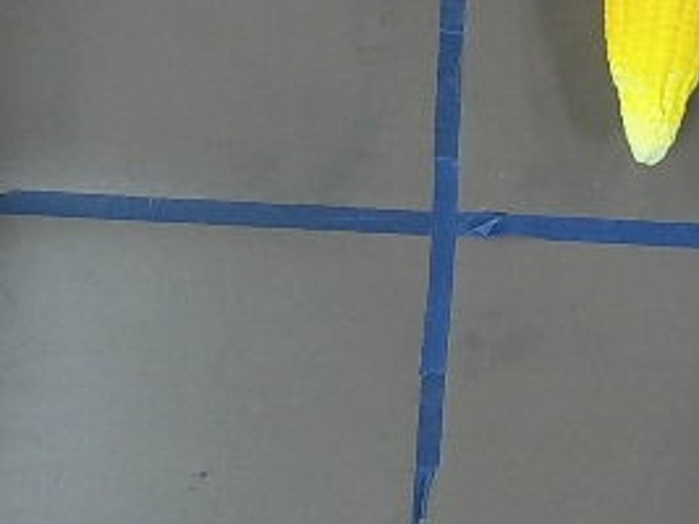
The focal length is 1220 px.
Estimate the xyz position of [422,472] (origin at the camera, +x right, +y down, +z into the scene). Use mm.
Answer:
(31, 87, 504)

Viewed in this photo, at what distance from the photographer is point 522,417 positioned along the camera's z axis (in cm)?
49.9

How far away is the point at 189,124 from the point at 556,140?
0.482ft

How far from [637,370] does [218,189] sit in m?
0.186

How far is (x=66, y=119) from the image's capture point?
49.2 centimetres

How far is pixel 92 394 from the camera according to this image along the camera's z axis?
506 mm

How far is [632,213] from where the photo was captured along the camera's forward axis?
48.6 centimetres

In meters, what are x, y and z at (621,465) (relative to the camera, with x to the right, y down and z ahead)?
(0.113, 0.084, 0.500)

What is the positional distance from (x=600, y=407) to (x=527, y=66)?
14.3 cm

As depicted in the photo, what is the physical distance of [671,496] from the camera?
1.643 feet

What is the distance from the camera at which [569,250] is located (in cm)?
48.9

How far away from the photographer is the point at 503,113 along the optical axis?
1.587 ft

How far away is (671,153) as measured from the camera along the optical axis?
1.583 ft

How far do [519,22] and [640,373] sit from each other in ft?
0.496

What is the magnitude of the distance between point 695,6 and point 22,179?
0.270m

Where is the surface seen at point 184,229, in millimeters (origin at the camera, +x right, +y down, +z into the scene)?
(-66, -13, 495)

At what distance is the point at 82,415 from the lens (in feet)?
1.665

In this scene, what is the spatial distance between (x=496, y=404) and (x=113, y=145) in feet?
0.614
